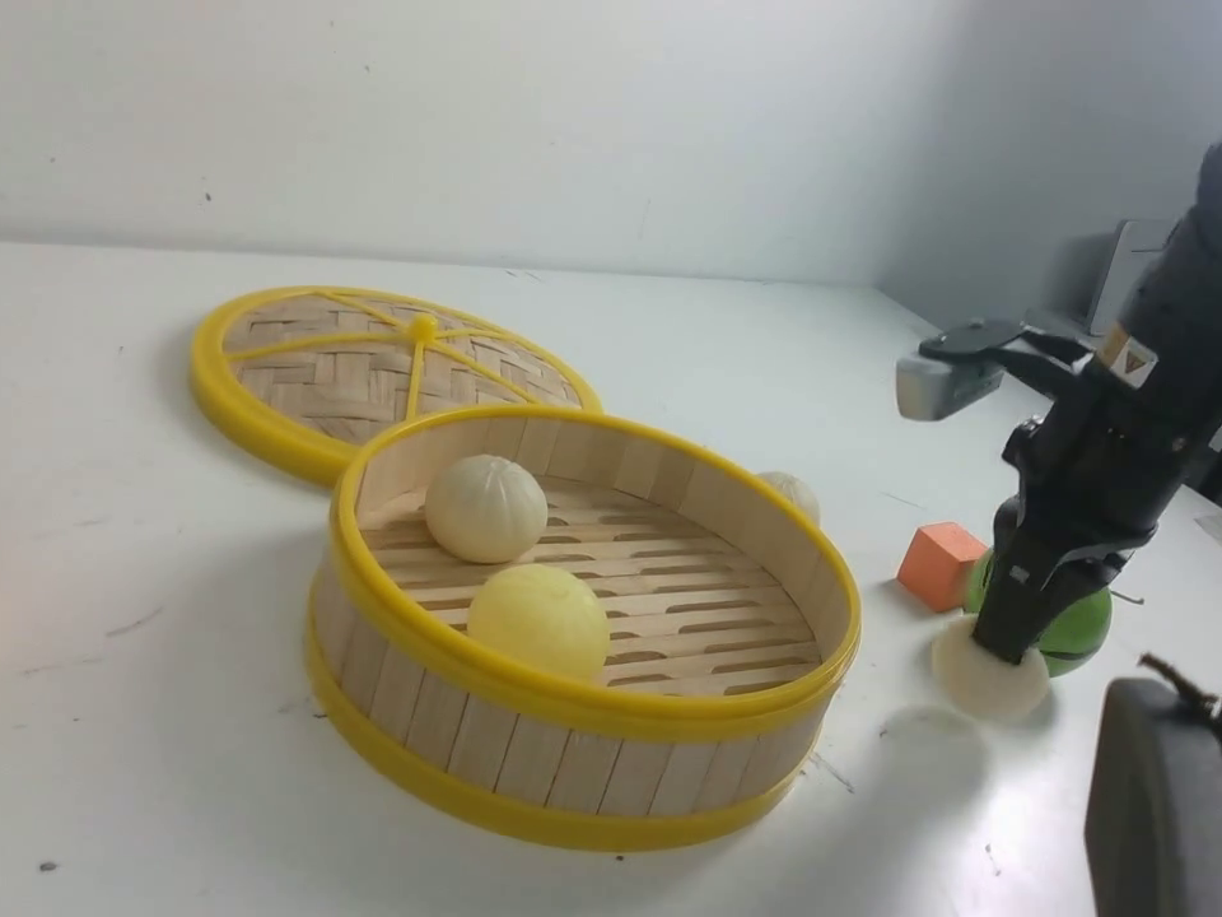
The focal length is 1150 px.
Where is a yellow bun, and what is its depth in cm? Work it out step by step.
Position in the image: (537, 619)
Endpoints: (475, 594), (608, 639)
Apparent size = √((608 − 475)² + (639 − 594)²) = 140 px
Physical size ≈ 5.3 cm
Depth = focal length × physical size ÷ apparent size = 1150 × 5.3 ÷ 140 = 43.5 cm
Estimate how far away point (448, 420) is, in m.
0.517
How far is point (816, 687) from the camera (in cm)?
44.2
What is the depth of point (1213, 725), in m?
0.103
